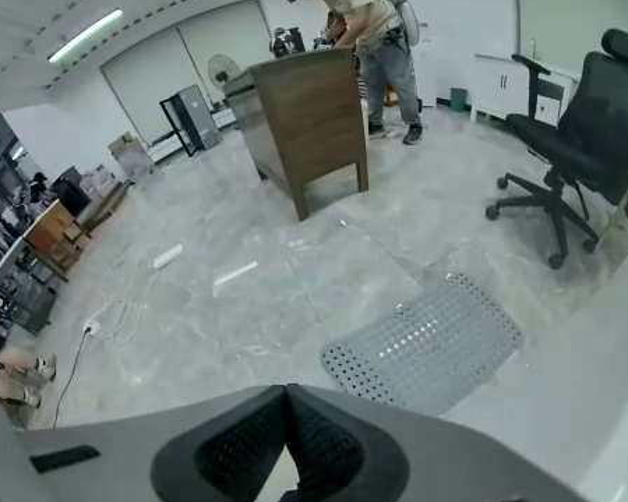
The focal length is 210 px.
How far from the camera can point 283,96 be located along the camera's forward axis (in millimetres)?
776

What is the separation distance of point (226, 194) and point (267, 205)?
1.693 ft

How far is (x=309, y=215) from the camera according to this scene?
1.18 metres

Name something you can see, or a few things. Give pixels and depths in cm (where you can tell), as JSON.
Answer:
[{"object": "office chair", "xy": [588, 112]}, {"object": "bath mat", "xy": [427, 340], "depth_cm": 60.7}, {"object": "wooden desk", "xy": [309, 123], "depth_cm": 88.9}]

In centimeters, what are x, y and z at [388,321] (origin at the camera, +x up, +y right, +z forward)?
(-23.3, 26.0, 68.4)

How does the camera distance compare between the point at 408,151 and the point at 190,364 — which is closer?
the point at 190,364

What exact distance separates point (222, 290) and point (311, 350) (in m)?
0.52

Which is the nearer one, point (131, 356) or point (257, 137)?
point (131, 356)

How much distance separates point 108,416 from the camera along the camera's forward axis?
1.611 feet

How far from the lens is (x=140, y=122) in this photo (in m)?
3.00

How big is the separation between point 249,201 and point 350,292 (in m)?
1.02

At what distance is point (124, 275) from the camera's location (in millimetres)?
1191

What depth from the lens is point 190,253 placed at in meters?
1.18

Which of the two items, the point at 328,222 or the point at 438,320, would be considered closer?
the point at 438,320

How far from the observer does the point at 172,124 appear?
2.73m

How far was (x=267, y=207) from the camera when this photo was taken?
133.9 cm

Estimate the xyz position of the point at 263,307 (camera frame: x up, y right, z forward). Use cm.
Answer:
(-22.9, -20.6, 81.5)

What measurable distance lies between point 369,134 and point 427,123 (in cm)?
71.3
